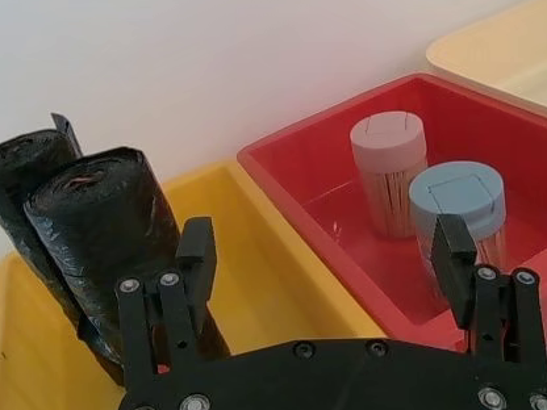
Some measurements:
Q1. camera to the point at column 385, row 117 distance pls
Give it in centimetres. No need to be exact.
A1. It's 37 centimetres away.

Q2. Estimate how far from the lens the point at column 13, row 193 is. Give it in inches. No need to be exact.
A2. Maybe 10 inches.

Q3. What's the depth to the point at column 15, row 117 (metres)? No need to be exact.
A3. Roughly 0.40 metres.

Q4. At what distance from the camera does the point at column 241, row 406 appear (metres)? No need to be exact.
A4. Approximately 0.11 metres.

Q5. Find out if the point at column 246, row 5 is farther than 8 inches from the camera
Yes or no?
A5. Yes

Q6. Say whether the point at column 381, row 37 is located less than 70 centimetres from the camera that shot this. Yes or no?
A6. Yes

